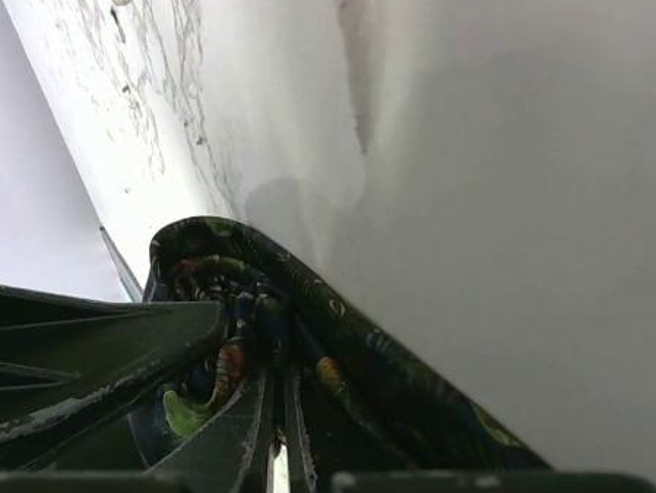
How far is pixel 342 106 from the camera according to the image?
83 mm

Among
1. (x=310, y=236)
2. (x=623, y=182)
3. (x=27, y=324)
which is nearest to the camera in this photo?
(x=623, y=182)

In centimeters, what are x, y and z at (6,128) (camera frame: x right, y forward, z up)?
(-35.3, 61.1, 13.0)

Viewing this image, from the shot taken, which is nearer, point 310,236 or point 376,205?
point 376,205

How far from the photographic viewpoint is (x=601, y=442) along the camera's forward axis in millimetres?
64

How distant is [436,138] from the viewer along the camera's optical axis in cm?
6.8

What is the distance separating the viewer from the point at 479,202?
0.07 meters

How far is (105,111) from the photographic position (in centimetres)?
27.1

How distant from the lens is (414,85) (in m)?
0.07

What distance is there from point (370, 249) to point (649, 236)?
49 mm

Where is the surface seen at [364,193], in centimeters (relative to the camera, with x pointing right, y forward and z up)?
(0.5, 8.8, 0.8)

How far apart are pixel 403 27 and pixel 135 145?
200 millimetres

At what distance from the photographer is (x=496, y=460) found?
8.2 cm

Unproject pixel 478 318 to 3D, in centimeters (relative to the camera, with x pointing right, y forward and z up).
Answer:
(1.9, 7.5, -0.9)

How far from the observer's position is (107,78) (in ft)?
0.76

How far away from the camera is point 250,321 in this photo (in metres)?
0.14

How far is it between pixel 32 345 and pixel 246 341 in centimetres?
5.1

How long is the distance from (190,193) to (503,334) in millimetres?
139

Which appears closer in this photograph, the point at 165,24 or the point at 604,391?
the point at 604,391

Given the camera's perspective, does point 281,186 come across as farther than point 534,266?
Yes

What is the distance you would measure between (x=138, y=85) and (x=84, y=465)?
0.12 metres

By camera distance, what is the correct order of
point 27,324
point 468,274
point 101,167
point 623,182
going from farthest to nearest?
point 101,167, point 27,324, point 468,274, point 623,182
